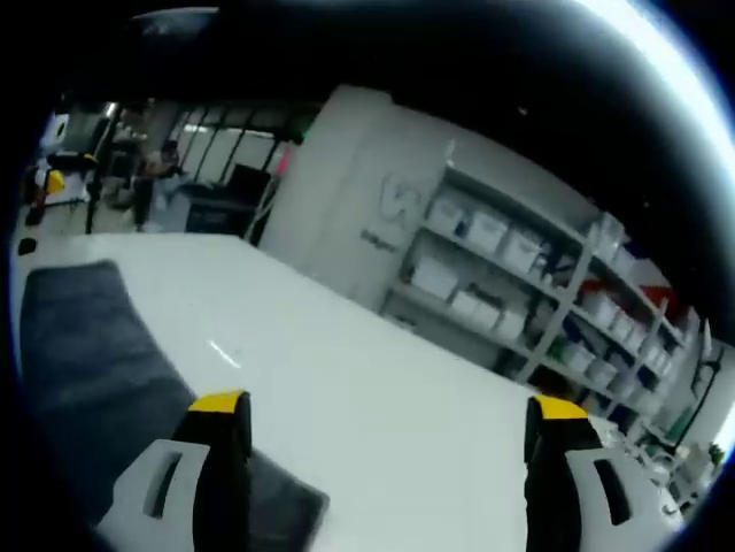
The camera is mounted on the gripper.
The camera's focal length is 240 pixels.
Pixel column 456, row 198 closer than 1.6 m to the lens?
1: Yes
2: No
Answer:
2: No
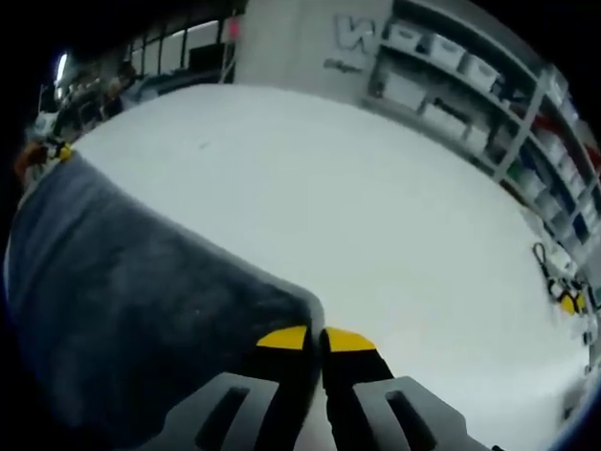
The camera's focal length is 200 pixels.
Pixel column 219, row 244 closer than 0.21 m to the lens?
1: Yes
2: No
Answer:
1: Yes
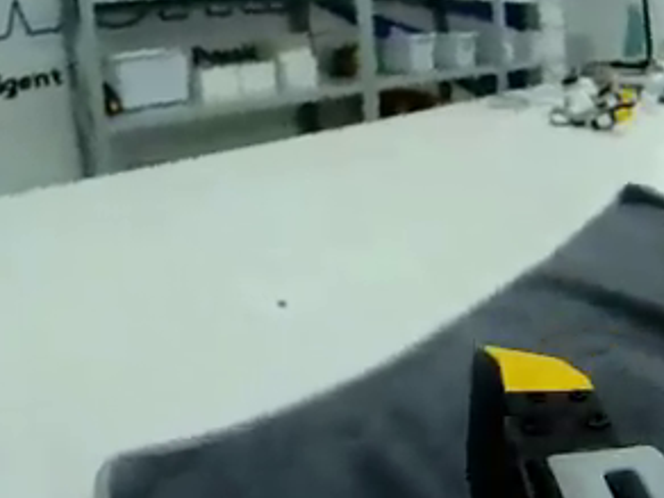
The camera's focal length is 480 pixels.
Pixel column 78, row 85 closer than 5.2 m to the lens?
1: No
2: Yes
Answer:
2: Yes
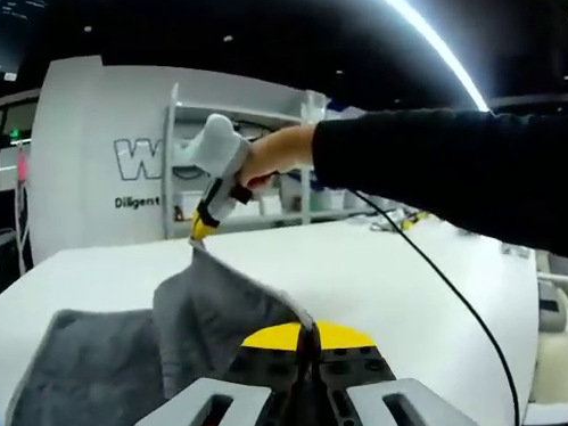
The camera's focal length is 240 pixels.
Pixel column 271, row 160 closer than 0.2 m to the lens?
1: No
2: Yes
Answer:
1: No
